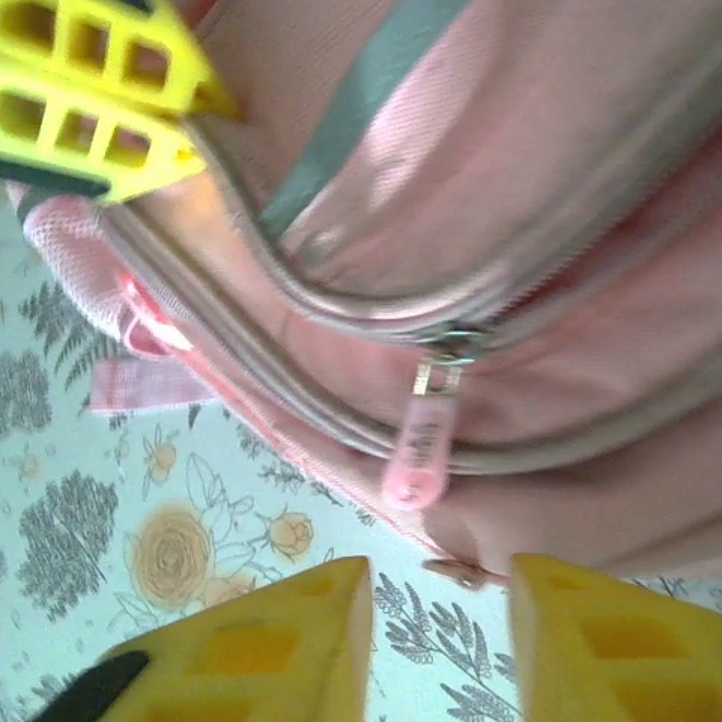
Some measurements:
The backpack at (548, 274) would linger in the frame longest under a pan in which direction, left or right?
Right.
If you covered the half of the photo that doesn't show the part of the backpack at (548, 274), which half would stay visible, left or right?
Right.
